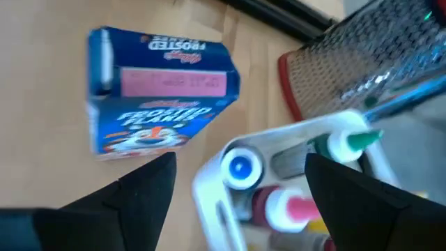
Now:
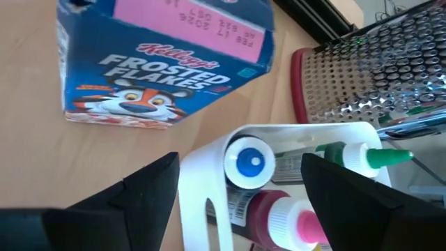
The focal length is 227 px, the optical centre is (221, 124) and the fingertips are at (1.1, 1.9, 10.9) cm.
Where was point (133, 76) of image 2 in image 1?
[141, 121]
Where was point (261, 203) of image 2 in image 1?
[259, 198]
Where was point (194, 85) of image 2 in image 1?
[186, 118]
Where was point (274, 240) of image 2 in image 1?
[273, 224]
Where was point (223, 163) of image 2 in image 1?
[221, 172]
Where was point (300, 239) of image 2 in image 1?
[291, 220]
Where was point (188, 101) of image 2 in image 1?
[187, 128]
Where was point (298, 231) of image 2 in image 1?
[288, 213]
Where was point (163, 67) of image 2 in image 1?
[161, 112]
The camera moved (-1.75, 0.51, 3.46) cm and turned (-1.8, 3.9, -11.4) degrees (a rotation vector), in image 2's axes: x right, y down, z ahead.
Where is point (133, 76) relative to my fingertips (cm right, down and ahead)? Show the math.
Same point in image 1: (141, 121)
Lens distortion: small
Corrected for the turn = (141, 121) rotated by (1.8, -3.9, 11.4) degrees = (126, 96)
Shift in y = 96 − 76 = 20 px
Pixels from centre = 96 − 124 = -28 px
Depth = (focal length × move down − pixels from centre × move ahead) / shift = (227 × 0.51 − (-28) × 3.46) / 20 = (115.77 − (-96.88)) / 20 = 212.65 / 20 = 10.6 cm
Right of the camera = (x − centre x) × depth / focal length = (133 − 221) × 10.6 / 227 = -4.1 cm
Down from the camera = (y − centre y) × depth / focal length = (76 − 124) × 10.6 / 227 = -2.2 cm
Offset = (right, down, depth) − fingertips = (-4.1, -2.2, 10.6) − (1.1, 1.9, 10.9) = (-5.2, -4.1, -0.3) cm
Between the fingers? no
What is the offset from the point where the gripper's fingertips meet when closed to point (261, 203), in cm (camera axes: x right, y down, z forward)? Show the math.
Same point in image 1: (259, 198)
Lens distortion: small
Corrected for the turn = (259, 198) rotated by (1.8, -3.9, 11.4) degrees = (229, 194)
Shift in x = 229 − 261 = -32 px
Pixels from centre = 229 − 221 = 8 px
Depth = (focal length × move right − pixels from centre × move ahead) / shift = (227 × (-1.75) − 8 × 3.46) / (-32) = (-397.25 − 27.68) / (-32) = -424.93 / (-32) = 13.3 cm
Right of the camera = (x − centre x) × depth / focal length = (261 − 221) × 13.3 / 227 = 2.3 cm
Down from the camera = (y − centre y) × depth / focal length = (203 − 124) × 13.3 / 227 = 4.6 cm
Offset = (right, down, depth) − fingertips = (2.3, 4.6, 13.3) − (1.1, 1.9, 10.9) = (1.2, 2.7, 2.4) cm
Between the fingers? no
